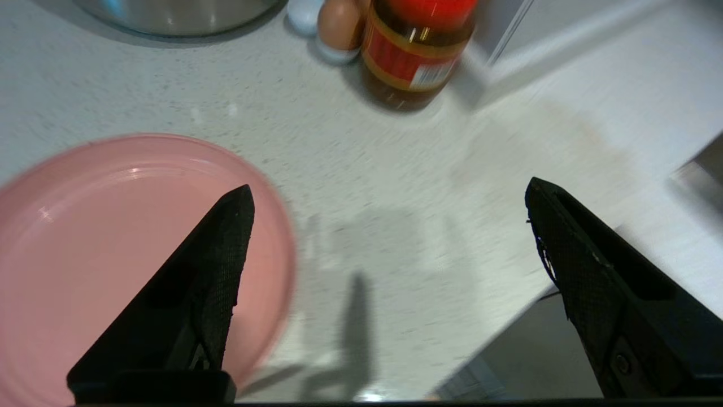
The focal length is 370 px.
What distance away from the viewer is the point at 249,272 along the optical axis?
9.99 inches

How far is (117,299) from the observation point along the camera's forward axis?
9.65 inches

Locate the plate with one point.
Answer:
(112,249)

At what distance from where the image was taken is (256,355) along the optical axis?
0.758ft
